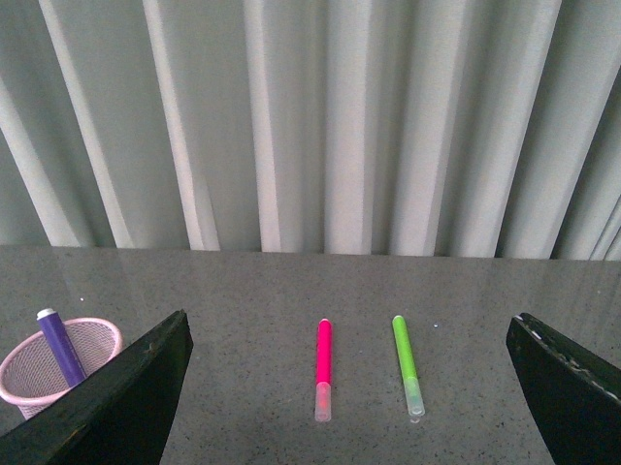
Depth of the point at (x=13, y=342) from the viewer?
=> 474mm
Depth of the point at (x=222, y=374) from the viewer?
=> 423mm
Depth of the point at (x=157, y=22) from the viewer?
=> 460mm
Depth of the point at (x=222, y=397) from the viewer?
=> 397mm
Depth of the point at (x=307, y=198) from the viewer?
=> 641mm
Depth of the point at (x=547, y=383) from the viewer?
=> 83mm
